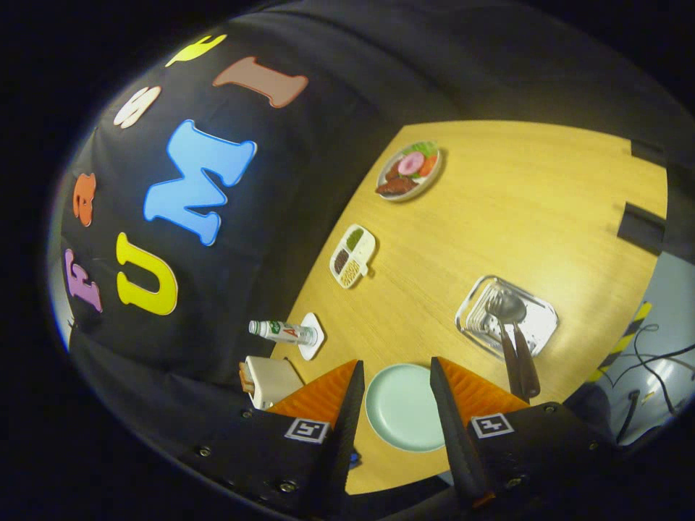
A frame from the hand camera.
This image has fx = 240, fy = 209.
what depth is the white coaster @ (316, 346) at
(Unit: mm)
about 630 millimetres
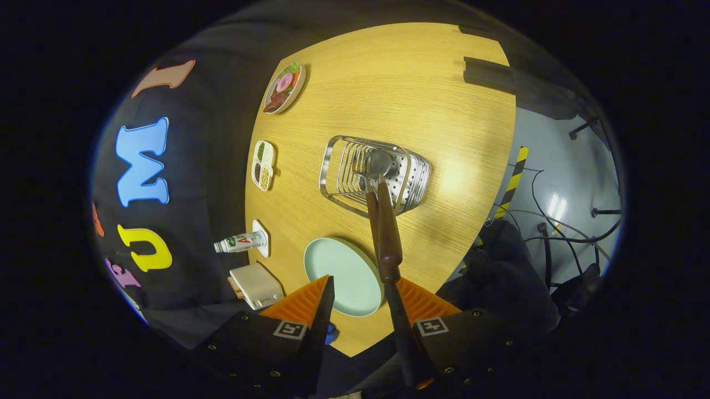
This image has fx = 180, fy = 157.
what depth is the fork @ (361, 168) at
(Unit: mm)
about 273 millimetres
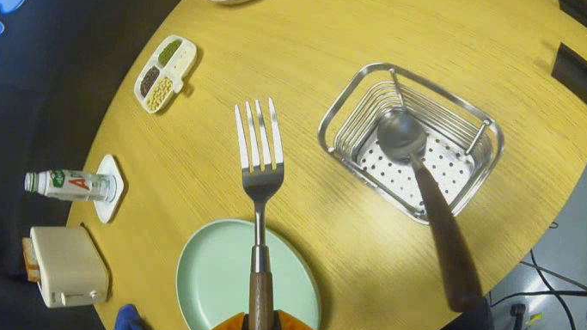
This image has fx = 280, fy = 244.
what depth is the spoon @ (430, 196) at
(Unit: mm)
about 140 millimetres
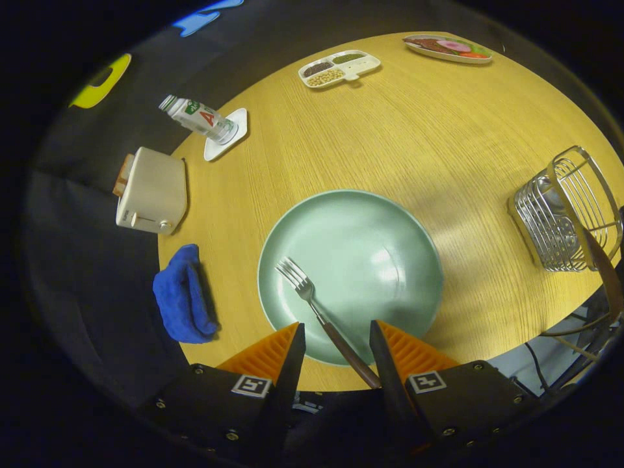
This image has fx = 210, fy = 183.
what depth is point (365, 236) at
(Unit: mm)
about 213 millimetres
